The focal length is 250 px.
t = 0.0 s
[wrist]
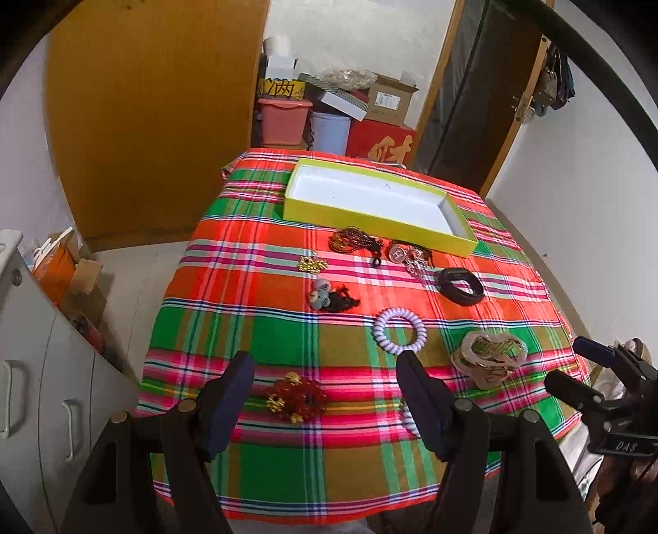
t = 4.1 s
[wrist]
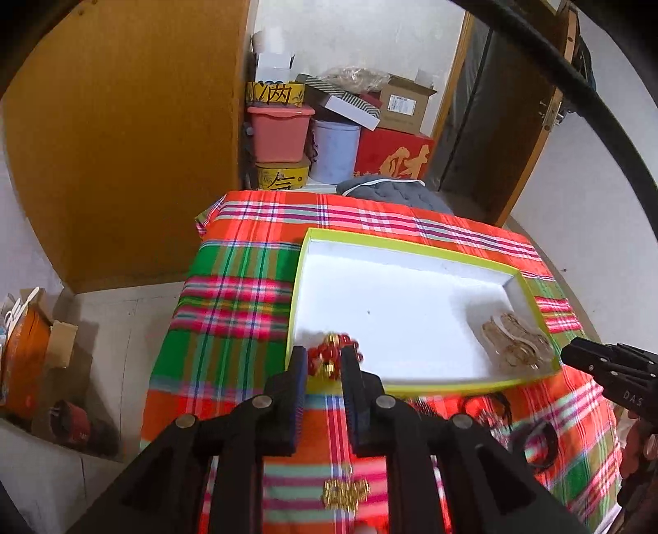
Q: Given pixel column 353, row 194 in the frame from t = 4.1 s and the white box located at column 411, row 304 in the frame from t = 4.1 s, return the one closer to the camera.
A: the white box located at column 411, row 304 in the frame from t = 4.1 s
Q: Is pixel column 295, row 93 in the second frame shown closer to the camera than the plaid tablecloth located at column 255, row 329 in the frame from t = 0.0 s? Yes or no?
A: no
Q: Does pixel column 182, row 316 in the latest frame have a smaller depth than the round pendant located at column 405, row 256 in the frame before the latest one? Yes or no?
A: yes
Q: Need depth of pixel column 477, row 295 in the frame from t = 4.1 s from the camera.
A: approx. 26.5 cm
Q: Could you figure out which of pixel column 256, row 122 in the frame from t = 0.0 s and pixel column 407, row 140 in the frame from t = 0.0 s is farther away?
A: pixel column 407, row 140 in the frame from t = 0.0 s
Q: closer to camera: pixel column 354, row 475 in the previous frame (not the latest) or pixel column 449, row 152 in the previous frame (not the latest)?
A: pixel column 354, row 475 in the previous frame (not the latest)
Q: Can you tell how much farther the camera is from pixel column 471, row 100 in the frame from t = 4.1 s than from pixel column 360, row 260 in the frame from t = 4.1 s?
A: approx. 87.7 cm
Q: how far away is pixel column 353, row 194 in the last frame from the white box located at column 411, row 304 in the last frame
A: approx. 71.8 cm
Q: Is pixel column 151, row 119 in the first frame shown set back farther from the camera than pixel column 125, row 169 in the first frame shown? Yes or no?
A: no
